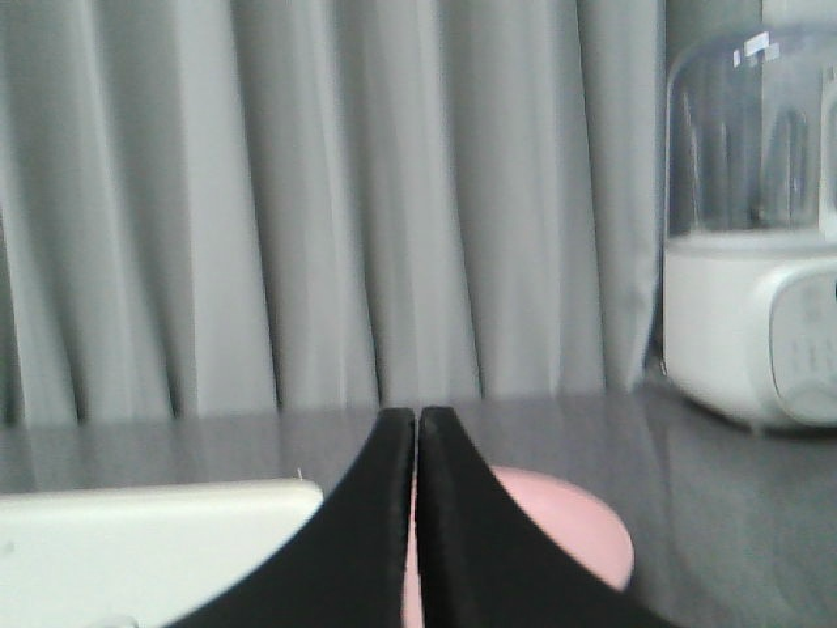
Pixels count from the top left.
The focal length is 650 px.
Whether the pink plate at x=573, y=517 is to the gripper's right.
yes

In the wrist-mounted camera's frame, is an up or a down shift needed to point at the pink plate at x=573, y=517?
down

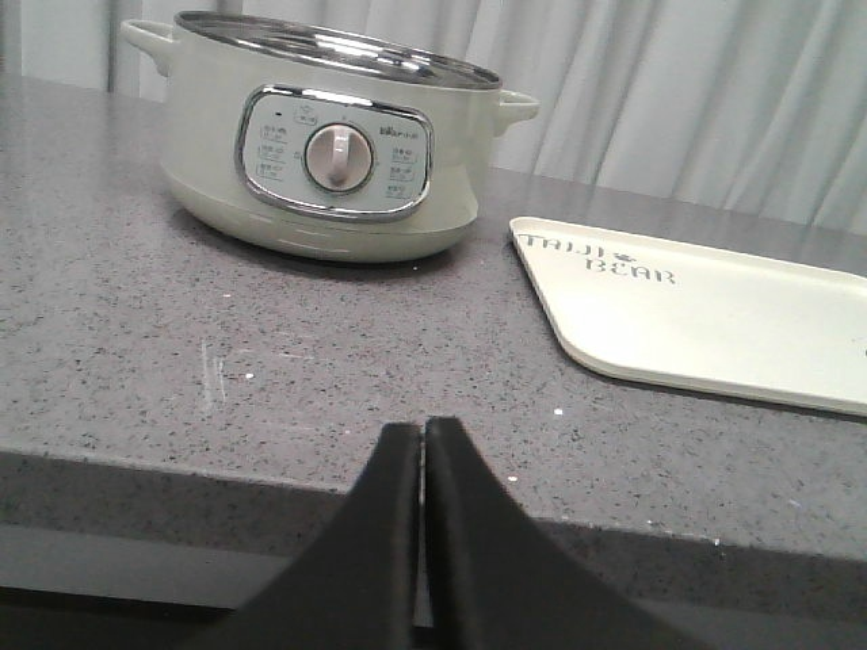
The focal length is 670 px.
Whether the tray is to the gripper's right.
yes

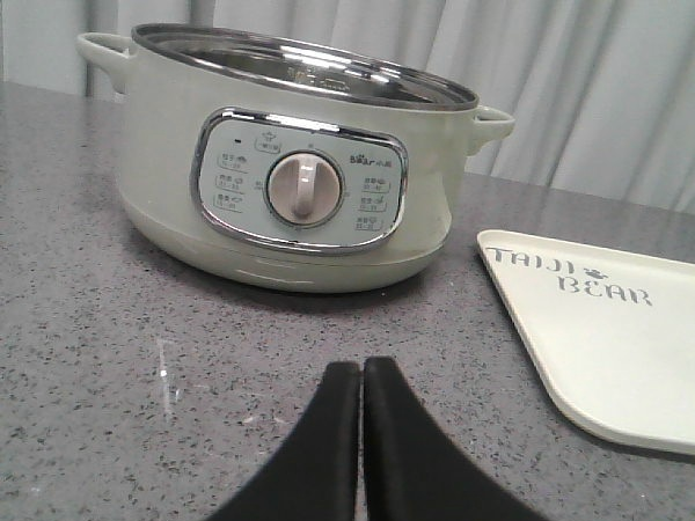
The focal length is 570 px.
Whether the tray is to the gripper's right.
yes

